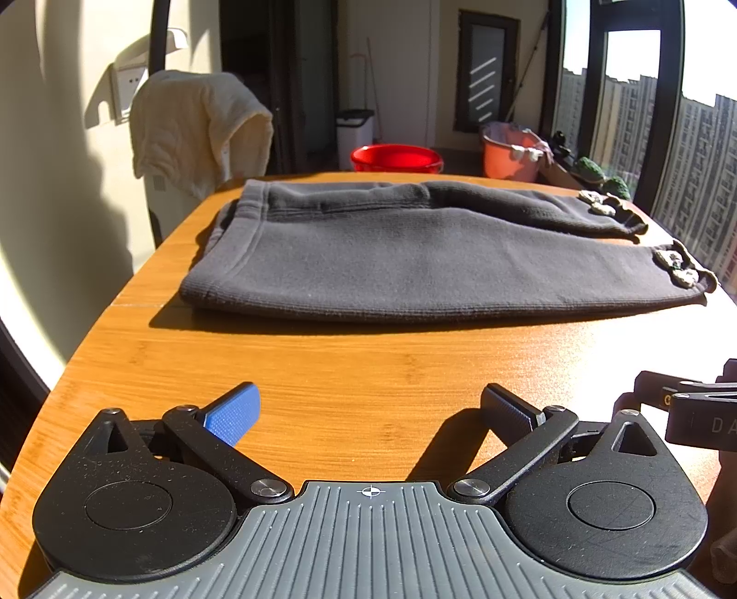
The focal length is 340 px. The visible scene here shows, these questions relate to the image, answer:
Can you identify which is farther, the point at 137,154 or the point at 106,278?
the point at 106,278

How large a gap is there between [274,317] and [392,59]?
2.42 metres

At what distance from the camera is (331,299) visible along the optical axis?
0.650 ft

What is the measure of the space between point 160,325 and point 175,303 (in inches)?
0.88

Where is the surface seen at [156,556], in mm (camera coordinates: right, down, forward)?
(-34, 40, 36)

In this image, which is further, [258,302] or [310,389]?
[258,302]

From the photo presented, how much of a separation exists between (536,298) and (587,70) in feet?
6.49

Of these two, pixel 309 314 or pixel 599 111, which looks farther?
pixel 599 111

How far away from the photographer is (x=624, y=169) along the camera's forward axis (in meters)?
1.23

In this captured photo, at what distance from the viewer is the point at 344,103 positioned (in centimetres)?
212.9

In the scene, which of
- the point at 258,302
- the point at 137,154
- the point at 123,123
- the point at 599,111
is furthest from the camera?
the point at 599,111

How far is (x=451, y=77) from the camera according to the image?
197.4cm

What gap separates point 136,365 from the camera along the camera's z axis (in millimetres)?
169

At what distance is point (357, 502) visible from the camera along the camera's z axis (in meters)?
0.06

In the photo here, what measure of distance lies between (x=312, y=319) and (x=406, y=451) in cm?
9.3

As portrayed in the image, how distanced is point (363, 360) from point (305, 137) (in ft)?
6.13

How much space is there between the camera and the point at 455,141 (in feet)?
7.46

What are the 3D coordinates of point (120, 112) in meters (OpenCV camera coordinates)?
(-0.443, -0.347, 0.419)

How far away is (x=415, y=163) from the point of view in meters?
1.29

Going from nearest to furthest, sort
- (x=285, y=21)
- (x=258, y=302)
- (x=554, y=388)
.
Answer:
(x=554, y=388), (x=258, y=302), (x=285, y=21)

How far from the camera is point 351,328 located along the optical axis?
19.5cm

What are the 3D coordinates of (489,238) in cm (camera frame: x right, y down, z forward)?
(9.6, -5.5, 26.3)

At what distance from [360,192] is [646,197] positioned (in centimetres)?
136.9
